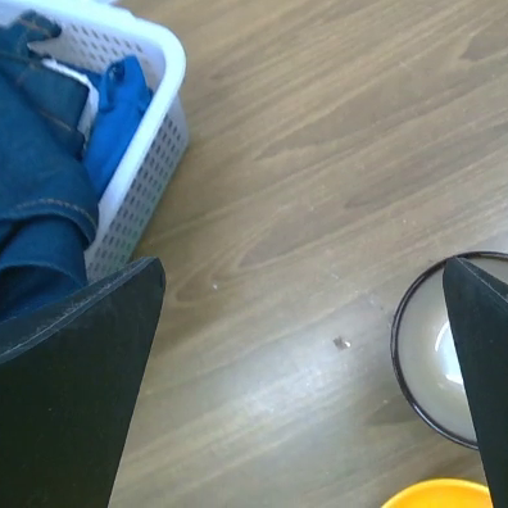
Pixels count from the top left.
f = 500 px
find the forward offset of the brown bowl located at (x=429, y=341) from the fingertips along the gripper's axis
about 2.9 inches

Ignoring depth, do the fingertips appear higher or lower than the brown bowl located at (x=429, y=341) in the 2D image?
higher

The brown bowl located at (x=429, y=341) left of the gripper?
no

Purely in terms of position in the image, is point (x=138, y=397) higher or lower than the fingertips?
lower

